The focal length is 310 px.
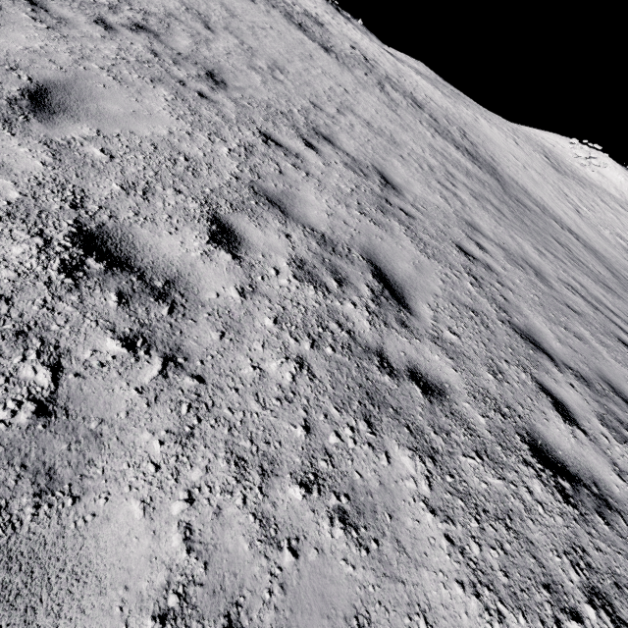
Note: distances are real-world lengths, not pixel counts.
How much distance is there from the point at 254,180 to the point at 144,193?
1549mm

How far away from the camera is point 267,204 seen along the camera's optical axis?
12.5ft

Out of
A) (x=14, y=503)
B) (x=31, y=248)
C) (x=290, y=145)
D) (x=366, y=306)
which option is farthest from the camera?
(x=290, y=145)

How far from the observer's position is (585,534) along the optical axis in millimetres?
2406

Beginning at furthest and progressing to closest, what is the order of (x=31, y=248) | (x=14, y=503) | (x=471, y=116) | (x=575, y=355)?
(x=471, y=116) > (x=575, y=355) > (x=31, y=248) > (x=14, y=503)

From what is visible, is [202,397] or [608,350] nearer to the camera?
[202,397]

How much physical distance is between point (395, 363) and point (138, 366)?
2.03 meters

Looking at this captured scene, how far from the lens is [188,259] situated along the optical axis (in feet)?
8.50

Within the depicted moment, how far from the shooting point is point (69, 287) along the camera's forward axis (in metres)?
1.95

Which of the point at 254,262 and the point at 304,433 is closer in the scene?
the point at 304,433

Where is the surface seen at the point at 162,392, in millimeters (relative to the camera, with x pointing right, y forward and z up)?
(-846, 1752, -441)

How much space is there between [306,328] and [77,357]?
155 cm

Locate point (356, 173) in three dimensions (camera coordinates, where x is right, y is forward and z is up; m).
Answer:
(0.86, 6.30, 2.83)

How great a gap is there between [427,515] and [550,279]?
7.86m

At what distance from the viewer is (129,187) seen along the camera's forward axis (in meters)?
2.88

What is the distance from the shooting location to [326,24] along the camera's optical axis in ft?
68.1

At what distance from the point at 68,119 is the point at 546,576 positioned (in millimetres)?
5528

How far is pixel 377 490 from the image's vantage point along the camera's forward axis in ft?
6.27

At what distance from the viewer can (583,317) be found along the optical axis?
6512 mm

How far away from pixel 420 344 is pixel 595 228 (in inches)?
1021

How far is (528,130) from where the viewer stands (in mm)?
39469

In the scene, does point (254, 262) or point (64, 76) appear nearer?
point (254, 262)

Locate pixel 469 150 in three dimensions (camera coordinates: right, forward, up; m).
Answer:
(7.91, 15.98, 8.31)
